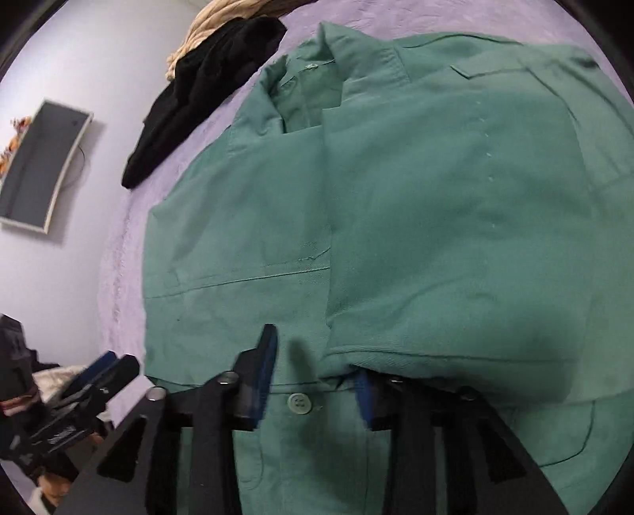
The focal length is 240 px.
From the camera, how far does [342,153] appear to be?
4.55 inches

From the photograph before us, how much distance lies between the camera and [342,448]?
4.03 inches

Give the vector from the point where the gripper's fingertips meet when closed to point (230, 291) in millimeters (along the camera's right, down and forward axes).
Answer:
(-53, -23, 19)

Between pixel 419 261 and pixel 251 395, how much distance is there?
0.262ft

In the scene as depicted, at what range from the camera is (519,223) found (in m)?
0.07

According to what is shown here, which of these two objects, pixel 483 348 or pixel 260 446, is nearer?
pixel 483 348

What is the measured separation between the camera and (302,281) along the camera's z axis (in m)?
0.13

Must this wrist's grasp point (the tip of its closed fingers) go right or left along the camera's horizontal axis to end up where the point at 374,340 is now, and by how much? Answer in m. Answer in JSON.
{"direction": "right", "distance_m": 0.022}

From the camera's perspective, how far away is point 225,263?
6.07 inches

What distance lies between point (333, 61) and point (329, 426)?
10.05 inches

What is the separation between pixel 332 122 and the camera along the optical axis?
0.402 feet

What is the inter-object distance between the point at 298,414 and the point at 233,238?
0.12 meters

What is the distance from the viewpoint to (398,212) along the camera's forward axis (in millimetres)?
97

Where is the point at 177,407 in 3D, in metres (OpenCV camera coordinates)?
(-0.045, 0.045, 0.063)

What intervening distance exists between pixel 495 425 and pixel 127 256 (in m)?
0.52

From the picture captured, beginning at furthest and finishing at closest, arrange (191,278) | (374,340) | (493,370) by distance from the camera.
(191,278)
(374,340)
(493,370)

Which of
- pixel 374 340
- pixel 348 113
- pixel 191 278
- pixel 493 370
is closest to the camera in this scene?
pixel 493 370

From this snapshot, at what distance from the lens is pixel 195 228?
0.584ft

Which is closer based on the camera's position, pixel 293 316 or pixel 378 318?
pixel 378 318

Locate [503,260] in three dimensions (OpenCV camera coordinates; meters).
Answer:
(0.069, -0.004, 0.069)

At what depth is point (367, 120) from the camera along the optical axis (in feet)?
0.37

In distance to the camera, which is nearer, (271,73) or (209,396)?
(209,396)

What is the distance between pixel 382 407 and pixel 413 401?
1.0 cm

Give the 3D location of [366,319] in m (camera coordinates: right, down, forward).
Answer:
(0.021, 0.019, 0.095)

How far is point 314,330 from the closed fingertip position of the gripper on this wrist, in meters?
0.02

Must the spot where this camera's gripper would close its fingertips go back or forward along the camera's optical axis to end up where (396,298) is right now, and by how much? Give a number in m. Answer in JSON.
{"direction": "back", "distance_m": 0.037}

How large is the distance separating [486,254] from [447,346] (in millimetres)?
37
